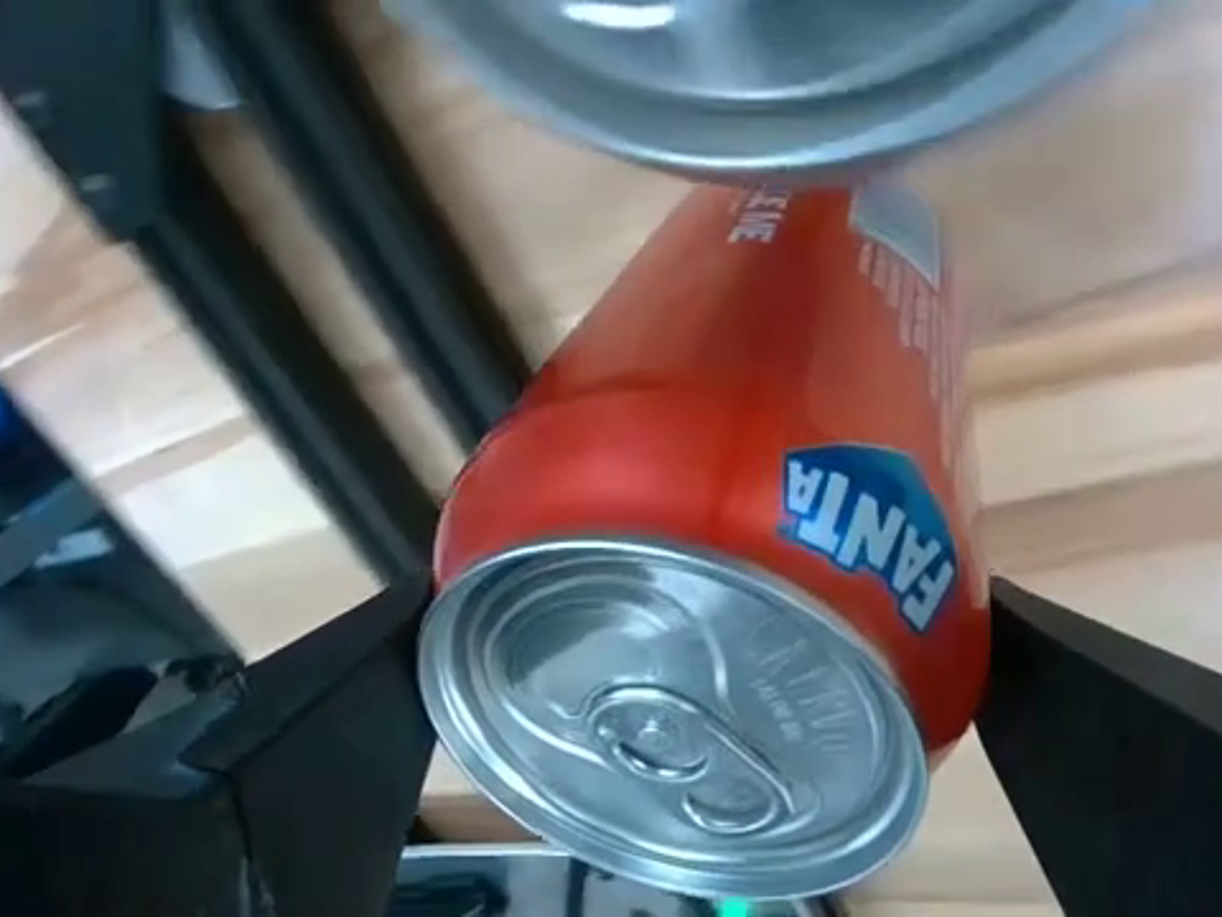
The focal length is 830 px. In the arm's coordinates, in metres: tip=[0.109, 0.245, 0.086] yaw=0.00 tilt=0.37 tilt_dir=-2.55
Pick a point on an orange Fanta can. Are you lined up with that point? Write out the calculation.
Orange Fanta can: at (716, 635)
Spot straight below the gripper: (707, 611)
Offset right in the picture ≈ 0.006 m
Offset up in the picture ≈ 0.019 m, after correcting for the viewing angle (in raw pixels, the point is below the landing spot)
Picture right, in the arm's axes = (cos(yaw), sin(yaw)) = (cos(0.00), sin(0.00)) = (1.000, 0.000)
Picture up, in the arm's axes = (-sin(yaw), cos(yaw)) = (0.000, 1.000)
Move = offset right × picture right + offset up × picture up = 0.006 × (1.000, 0.000) + 0.019 × (0.000, 1.000) = (0.006, 0.019) m
New position = tip + move = (0.109, 0.245) + (0.006, 0.019) = (0.115, 0.264) m
Length of the move = √(0.006² + 0.019²) = 0.01992 m
Lined up (within 0.02 m)? 0.01992 < 0.02, so yes
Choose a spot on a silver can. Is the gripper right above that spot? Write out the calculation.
Silver can: at (739, 64)
Spot straight below the gripper: (707, 611)
Offset right in the picture ≈ 0.006 m
Offset up in the picture ≈ 0.068 m
Picture right, in the arm's axes = (cos(yaw), sin(yaw)) = (cos(0.00), sin(0.00)) = (1.000, 0.000)
Picture up, in the arm's axes = (-sin(yaw), cos(yaw)) = (0.000, 1.000)
Move = offset right × picture right + offset up × picture up = 0.006 × (1.000, 0.000) + 0.068 × (0.000, 1.000) = (0.006, 0.068) m
New position = tip + move = (0.109, 0.245) + (0.006, 0.068) = (0.115, 0.313) m
Length of the move = √(0.006² + 0.068²) = 0.068 m
Lined up (within 0.02 m)? 0.068 ≥ 0.02, so no
